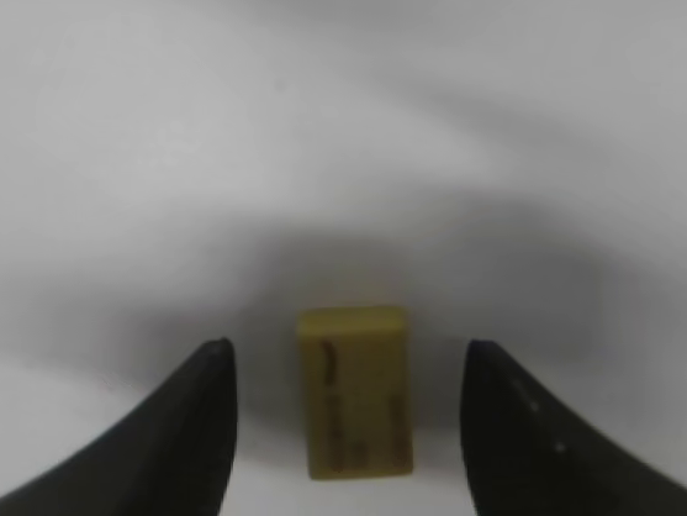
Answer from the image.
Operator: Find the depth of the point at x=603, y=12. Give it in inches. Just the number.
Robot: 4.3
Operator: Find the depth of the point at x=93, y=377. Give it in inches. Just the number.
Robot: 5.0
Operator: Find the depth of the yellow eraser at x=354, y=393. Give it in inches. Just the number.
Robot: 4.7
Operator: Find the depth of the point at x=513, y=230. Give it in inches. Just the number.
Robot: 4.7
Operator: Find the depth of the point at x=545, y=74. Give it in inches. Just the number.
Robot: 4.4
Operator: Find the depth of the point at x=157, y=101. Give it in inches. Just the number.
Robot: 4.5
